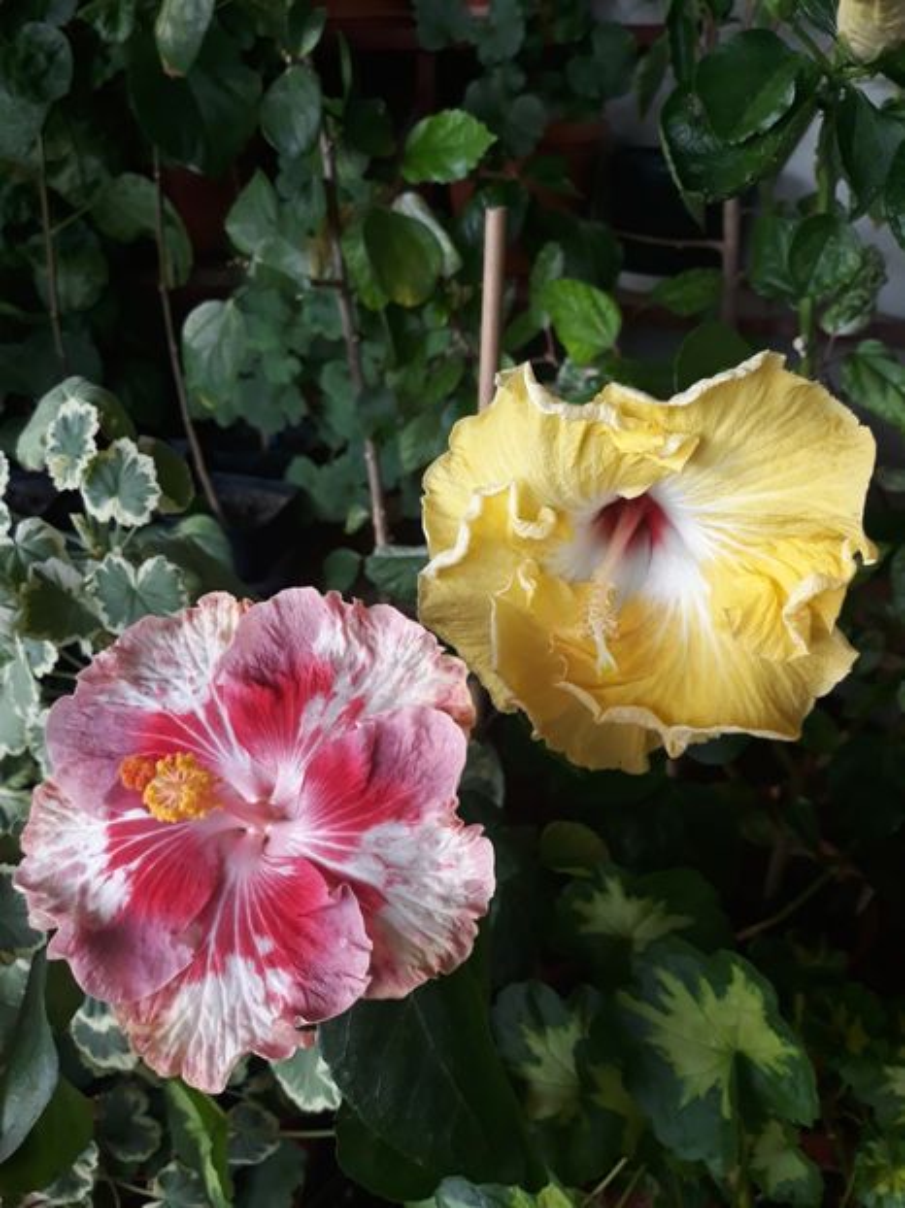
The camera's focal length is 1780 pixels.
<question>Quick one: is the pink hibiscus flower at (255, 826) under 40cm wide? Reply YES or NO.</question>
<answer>YES</answer>
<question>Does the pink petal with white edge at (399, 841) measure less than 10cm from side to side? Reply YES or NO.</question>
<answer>YES</answer>
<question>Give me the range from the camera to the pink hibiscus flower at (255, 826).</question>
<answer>Approx. 59.0cm</answer>
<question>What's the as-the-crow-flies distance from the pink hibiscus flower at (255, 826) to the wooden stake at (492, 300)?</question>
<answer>Approx. 20.6cm</answer>
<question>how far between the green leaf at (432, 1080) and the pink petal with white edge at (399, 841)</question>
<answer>Approx. 9.4cm</answer>
